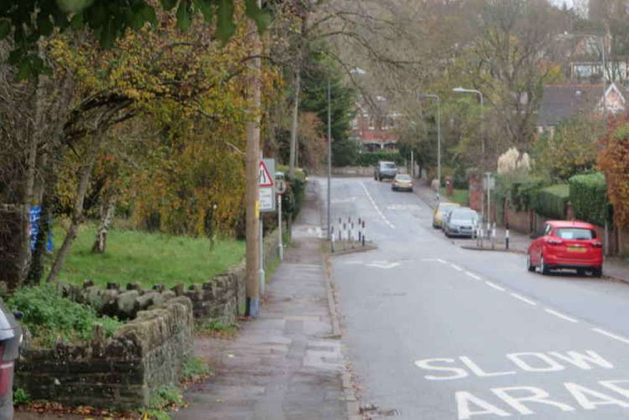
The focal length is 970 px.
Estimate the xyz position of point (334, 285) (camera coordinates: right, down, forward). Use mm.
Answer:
(569, 2124, 27391)

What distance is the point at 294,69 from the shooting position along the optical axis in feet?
57.9

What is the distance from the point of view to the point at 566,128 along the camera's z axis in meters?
54.7

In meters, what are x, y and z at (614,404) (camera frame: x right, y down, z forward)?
(3.15, 2.04, 10.21)

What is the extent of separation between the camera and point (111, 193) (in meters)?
17.1

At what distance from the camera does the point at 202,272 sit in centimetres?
2116

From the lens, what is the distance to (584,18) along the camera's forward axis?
7756 cm

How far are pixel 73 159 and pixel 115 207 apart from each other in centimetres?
814

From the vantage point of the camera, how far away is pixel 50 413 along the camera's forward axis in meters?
8.34

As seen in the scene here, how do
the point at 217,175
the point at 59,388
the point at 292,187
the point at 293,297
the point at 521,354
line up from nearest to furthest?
the point at 59,388
the point at 521,354
the point at 293,297
the point at 217,175
the point at 292,187

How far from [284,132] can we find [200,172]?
31.4m

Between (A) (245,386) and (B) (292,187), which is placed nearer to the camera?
(A) (245,386)

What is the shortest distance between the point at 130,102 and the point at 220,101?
4.50ft

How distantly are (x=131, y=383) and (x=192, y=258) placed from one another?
1494 centimetres

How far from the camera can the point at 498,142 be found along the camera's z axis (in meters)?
67.8

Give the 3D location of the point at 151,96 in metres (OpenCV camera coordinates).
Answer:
(-2.26, -1.57, 13.45)

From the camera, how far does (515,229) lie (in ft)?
194

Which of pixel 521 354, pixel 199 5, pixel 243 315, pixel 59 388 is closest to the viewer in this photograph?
pixel 199 5

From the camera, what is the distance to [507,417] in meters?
9.73

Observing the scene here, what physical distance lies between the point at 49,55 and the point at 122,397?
5880 millimetres

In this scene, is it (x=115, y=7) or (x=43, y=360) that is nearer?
(x=115, y=7)

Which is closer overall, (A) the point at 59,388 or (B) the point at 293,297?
(A) the point at 59,388

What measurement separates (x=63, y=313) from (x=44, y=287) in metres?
1.28
